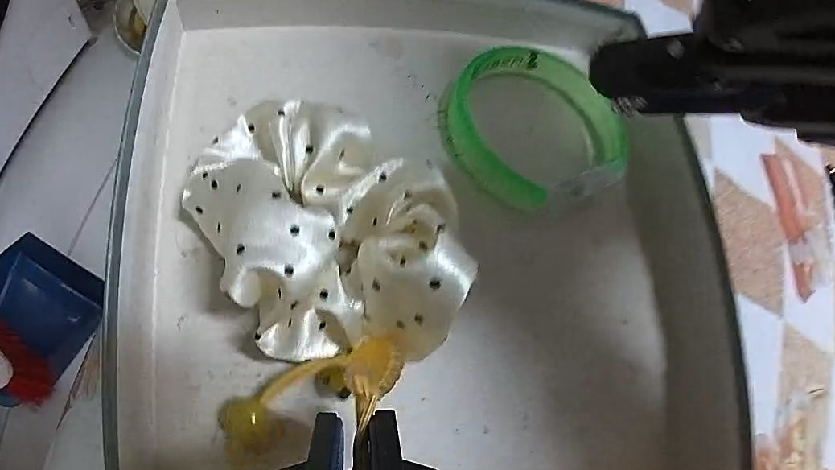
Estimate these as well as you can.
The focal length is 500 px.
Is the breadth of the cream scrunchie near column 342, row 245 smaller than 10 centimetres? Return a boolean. true
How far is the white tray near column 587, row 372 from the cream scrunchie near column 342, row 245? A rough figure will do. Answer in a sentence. The distance from the white tray near column 587, row 372 to the cream scrunchie near column 342, row 245 is 10 centimetres.
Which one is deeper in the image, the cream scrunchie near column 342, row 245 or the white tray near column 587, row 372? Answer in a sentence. Measured from the camera, the farther of the white tray near column 587, row 372 and the cream scrunchie near column 342, row 245 is the white tray.
